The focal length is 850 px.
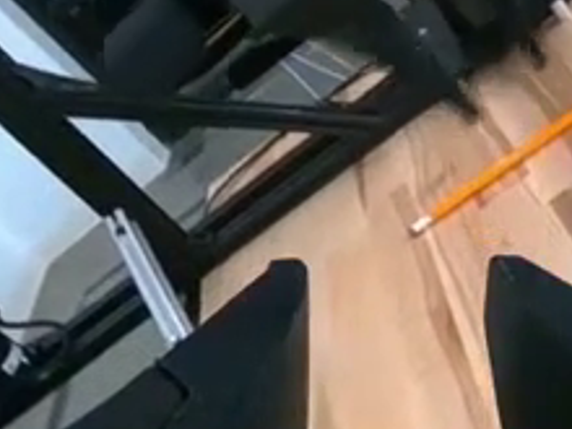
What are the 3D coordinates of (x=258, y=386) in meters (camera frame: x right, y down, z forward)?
(-0.002, 0.014, 0.070)

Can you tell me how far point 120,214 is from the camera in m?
0.794

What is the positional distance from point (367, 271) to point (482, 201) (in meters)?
0.102

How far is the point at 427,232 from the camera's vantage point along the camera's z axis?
62.2 centimetres

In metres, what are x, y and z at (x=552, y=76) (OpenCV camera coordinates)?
(0.210, -0.108, 0.648)

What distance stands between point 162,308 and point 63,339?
200 millimetres

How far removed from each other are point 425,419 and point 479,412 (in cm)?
3.8

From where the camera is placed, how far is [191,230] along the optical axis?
0.874 metres

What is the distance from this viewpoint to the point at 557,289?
9.3 cm

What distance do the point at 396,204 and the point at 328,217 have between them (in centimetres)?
8.0

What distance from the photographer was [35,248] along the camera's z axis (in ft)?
11.981

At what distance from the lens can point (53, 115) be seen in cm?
75.1

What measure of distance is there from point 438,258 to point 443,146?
13.6cm

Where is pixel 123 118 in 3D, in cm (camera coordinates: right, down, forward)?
(-14.3, -8.6, 75.2)

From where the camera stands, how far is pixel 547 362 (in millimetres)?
85

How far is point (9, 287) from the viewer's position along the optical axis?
3608 mm

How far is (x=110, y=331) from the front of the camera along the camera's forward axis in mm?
872
